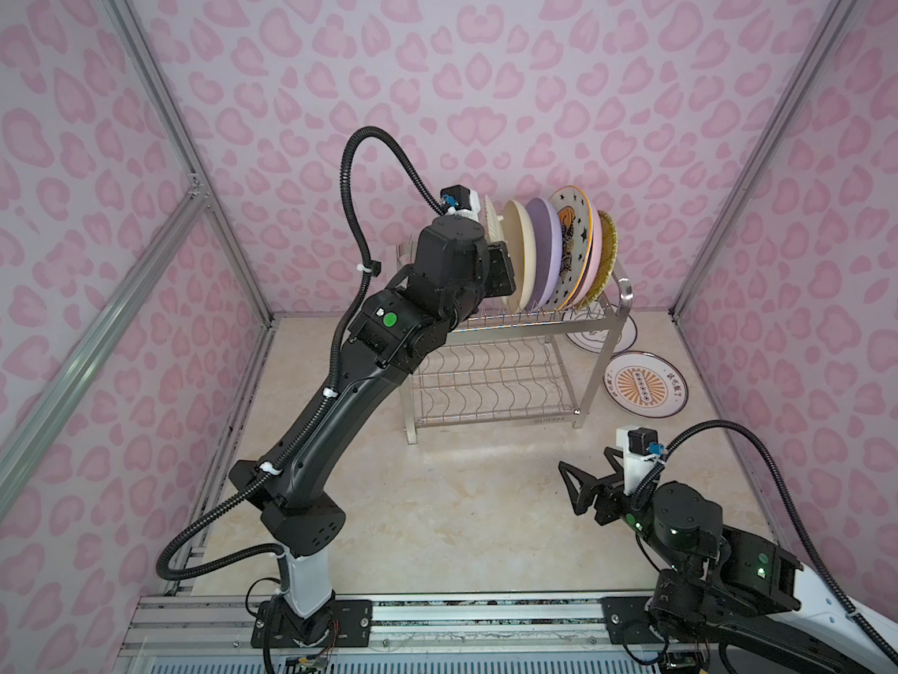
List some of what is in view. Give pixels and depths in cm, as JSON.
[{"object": "yellow woven plate", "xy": [613, 235], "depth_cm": 70.1}, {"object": "pink bear plate", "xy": [597, 258], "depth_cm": 67.7}, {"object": "white star cartoon plate", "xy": [573, 201], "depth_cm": 72.9}, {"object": "aluminium base rail", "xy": [434, 632], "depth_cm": 74.2}]
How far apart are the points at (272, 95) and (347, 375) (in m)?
0.694
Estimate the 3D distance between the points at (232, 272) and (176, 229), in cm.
27.1
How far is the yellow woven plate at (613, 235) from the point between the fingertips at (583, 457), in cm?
36.5
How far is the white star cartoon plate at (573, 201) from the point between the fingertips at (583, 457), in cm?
42.6
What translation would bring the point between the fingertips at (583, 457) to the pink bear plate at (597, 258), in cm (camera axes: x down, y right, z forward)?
-31.9, 1.3, -2.7
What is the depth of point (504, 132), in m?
0.899
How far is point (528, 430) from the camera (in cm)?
99.1
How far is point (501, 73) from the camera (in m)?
0.818
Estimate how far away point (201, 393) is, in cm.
97.8
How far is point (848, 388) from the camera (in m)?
0.756
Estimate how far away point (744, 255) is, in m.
0.999
